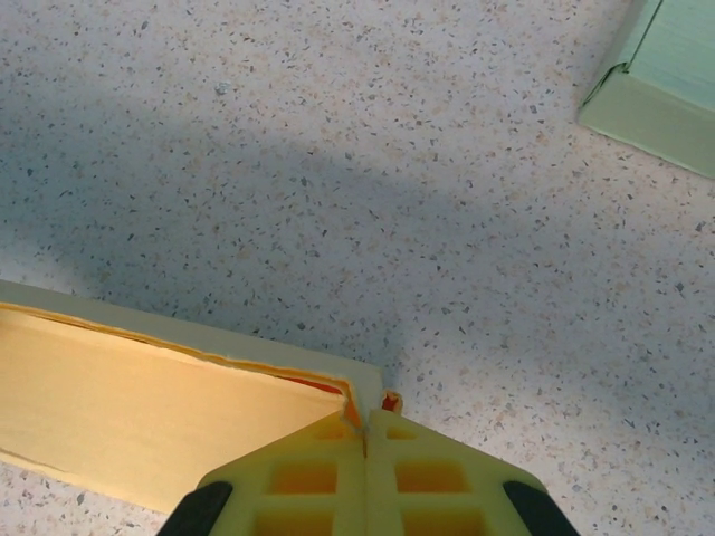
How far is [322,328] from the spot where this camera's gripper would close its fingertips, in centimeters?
12.4

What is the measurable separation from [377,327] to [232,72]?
0.161m

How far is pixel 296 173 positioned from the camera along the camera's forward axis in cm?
22.9

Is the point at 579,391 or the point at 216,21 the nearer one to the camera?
the point at 579,391

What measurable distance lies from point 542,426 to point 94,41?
318mm

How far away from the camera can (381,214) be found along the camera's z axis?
0.222 metres

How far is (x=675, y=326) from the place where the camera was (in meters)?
0.203

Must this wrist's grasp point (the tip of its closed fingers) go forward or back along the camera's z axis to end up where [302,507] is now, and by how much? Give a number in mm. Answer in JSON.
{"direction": "back", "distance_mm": 35}

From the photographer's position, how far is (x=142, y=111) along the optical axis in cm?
24.1

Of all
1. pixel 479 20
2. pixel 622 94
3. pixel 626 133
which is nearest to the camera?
pixel 622 94

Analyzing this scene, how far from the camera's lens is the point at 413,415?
0.677 ft

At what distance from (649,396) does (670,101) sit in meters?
0.130

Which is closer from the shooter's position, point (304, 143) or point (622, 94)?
point (622, 94)

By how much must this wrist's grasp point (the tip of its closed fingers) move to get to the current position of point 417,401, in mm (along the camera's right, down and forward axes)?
(26, 27, 114)

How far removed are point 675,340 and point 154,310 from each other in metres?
0.254

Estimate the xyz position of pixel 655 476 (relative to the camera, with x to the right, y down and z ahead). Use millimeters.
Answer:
(133, 91, 194)

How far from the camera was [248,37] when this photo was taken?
24.3 cm

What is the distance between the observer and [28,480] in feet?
0.705

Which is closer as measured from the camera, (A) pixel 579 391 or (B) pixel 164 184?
(A) pixel 579 391

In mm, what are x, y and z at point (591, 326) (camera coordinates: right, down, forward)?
(110, 26, 206)

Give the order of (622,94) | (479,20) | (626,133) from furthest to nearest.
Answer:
1. (479,20)
2. (626,133)
3. (622,94)

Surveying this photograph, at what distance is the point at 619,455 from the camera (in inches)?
7.74

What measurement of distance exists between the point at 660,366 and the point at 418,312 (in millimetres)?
114

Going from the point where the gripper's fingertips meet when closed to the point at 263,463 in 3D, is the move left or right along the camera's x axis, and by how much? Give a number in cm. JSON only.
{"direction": "left", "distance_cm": 1.7}

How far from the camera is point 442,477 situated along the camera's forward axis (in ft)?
0.234

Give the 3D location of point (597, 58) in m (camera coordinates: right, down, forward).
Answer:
(0.124, -0.111, 0.225)

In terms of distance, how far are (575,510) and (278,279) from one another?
17.5 centimetres
